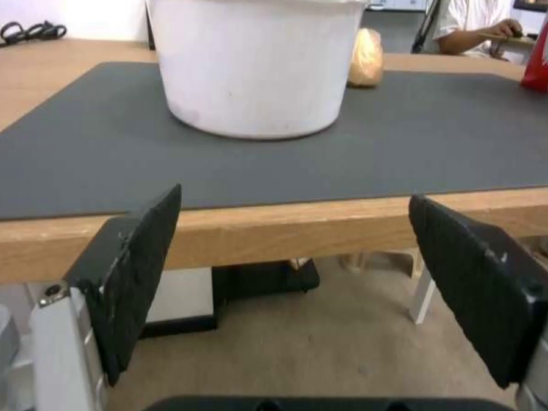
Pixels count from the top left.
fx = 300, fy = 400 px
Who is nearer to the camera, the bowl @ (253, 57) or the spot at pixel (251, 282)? The bowl @ (253, 57).
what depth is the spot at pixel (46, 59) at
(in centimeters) 50.5 cm.
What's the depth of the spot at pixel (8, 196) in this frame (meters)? 0.188 m.
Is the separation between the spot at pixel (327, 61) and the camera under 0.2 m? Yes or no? No.
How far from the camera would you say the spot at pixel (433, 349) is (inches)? 44.6 in.
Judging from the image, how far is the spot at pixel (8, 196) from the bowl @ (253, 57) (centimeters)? 18.5 cm.
